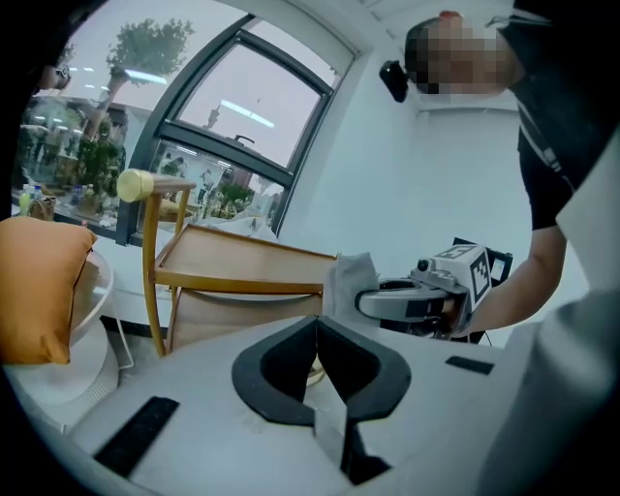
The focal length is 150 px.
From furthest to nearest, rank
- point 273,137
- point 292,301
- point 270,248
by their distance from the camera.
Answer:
point 273,137, point 292,301, point 270,248

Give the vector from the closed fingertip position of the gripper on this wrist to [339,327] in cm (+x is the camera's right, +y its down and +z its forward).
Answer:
(0.8, -0.4, -2.9)

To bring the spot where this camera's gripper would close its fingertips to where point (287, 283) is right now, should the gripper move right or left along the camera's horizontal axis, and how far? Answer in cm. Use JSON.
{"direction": "left", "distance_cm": 5.6}

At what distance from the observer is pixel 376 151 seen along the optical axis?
2.959ft

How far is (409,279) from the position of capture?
7.50 inches

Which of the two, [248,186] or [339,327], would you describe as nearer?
[339,327]

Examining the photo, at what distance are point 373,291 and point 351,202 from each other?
84.3 centimetres

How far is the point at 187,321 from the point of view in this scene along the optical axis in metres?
0.295

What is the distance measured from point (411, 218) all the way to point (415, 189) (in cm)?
30.1

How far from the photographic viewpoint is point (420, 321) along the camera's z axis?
0.398ft

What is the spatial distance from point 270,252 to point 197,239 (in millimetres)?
206

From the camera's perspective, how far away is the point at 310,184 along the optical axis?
78.9cm

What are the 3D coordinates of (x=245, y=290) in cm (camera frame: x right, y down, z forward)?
(-10.8, 7.1, 21.8)

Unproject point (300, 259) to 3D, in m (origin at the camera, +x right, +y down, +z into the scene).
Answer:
(-0.039, 0.043, 0.480)

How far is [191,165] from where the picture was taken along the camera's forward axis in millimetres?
635

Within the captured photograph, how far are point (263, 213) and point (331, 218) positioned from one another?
47.3cm

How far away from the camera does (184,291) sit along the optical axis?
1.256 feet

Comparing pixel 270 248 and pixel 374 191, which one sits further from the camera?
pixel 374 191

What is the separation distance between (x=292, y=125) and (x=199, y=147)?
61.9cm

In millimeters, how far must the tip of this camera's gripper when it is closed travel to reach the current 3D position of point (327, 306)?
29

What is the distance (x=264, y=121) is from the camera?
0.743 metres

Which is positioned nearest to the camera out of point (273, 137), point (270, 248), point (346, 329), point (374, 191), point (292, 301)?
point (346, 329)

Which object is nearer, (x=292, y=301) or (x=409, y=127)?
(x=292, y=301)

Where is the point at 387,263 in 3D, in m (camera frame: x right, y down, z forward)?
(0.665, 0.149, 1.200)

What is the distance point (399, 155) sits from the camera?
106.2 centimetres

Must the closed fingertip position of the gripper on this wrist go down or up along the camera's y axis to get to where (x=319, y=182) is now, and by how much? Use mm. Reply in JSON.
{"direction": "up", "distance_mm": 389}

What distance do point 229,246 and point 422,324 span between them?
41.4cm
